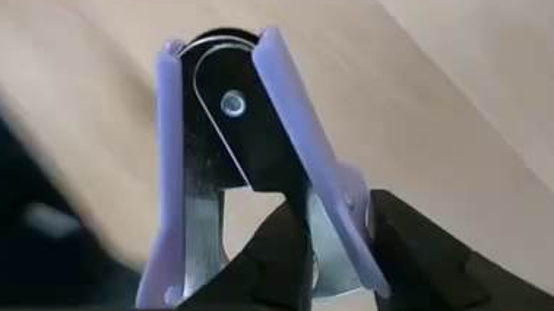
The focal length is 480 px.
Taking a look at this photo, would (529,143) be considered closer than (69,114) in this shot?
Yes

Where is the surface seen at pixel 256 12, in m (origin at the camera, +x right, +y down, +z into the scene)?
(-0.007, -0.051, 0.165)

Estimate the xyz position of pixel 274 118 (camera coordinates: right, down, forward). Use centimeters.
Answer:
(0.0, -0.7, 8.7)

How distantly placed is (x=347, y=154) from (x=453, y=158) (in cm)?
3.7

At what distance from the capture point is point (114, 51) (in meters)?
0.206

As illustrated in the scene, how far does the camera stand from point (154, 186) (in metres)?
0.225

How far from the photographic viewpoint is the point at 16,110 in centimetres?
25.7

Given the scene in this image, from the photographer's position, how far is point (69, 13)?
211 mm

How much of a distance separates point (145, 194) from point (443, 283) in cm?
18.7

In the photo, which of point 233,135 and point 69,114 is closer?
point 233,135

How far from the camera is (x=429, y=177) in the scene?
15.6 centimetres

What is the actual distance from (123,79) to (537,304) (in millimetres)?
189

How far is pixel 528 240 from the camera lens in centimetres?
14.8

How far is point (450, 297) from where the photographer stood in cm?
6.1

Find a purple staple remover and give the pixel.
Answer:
[246, 149]

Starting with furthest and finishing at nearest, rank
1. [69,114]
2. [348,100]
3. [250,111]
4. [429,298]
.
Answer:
[69,114]
[348,100]
[250,111]
[429,298]

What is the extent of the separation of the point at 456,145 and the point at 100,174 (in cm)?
17.4

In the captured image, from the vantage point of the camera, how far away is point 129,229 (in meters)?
0.246
